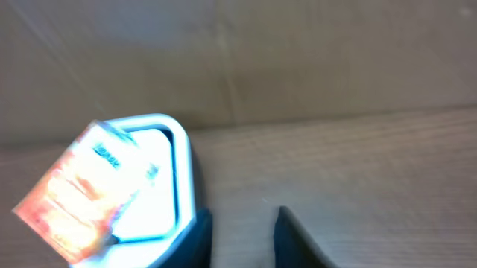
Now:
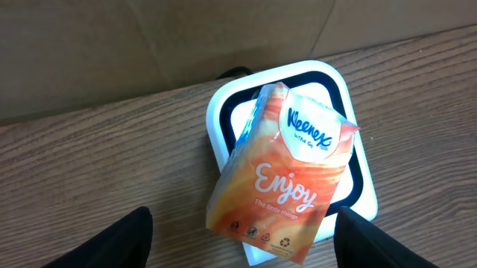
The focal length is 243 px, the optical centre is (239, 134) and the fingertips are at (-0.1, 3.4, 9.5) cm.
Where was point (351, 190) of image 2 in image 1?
[171, 227]
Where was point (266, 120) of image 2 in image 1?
[74, 143]
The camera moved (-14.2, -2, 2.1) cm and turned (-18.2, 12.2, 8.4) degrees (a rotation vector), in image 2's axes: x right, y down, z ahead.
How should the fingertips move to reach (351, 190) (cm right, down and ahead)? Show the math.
Same point in image 1: (171, 227)
Lens distortion: small
Corrected for the turn = (171, 227) rotated by (18.2, -12.2, -8.4) degrees = (128, 162)
Disparity in x = 128 - 351 = -223 px
Pixels from centre = 128 - 239 = -111 px
Depth = (focal length * move right - pixels from centre * move ahead) / disparity = (243 * (-14.2) - (-111) * 2.1) / (-223) = (-3450.6 - (-233.1)) / (-223) = -3217.5 / (-223) = 14.4 cm
Right of the camera = (x - centre x) * depth / focal length = (351 - 239) * 14.4 / 243 = 6.6 cm
Down from the camera = (y - centre y) * depth / focal length = (190 - 134) * 14.4 / 243 = 3.3 cm
Offset = (right, down, depth) - fingertips = (6.6, 3.3, 14.4) - (-0.1, 3.4, 9.5) = (6.7, -0.1, 4.9) cm
Between the fingers? no
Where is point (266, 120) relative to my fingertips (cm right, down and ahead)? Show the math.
Same point in image 1: (74, 143)
Lens distortion: small
Corrected for the turn = (74, 143) rotated by (18.2, -12.2, -8.4) degrees = (-24, 92)
Disparity in x = -24 - 266 = -290 px
Pixels from centre = -24 - 239 = -263 px
Depth = (focal length * move right - pixels from centre * move ahead) / disparity = (243 * (-14.2) - (-263) * 2.1) / (-290) = (-3450.6 - (-552.3)) / (-290) = -2898.3 / (-290) = 10.0 cm
Right of the camera = (x - centre x) * depth / focal length = (266 - 239) * 10.0 / 243 = 1.1 cm
Down from the camera = (y - centre y) * depth / focal length = (120 - 134) * 10.0 / 243 = -0.6 cm
Offset = (right, down, depth) - fingertips = (1.1, -0.6, 10.0) - (-0.1, 3.4, 9.5) = (1.2, -4.0, 0.5) cm
Between the fingers? no
